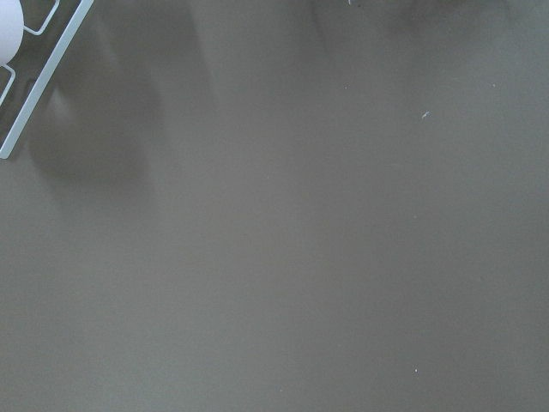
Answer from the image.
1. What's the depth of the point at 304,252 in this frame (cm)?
39.4 cm.
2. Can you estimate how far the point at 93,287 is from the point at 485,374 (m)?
0.397 m.
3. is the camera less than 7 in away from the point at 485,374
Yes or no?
No.
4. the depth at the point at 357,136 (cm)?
39.4 cm.
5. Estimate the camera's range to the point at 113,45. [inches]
16.0 in.
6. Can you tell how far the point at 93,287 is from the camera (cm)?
40.3 cm.
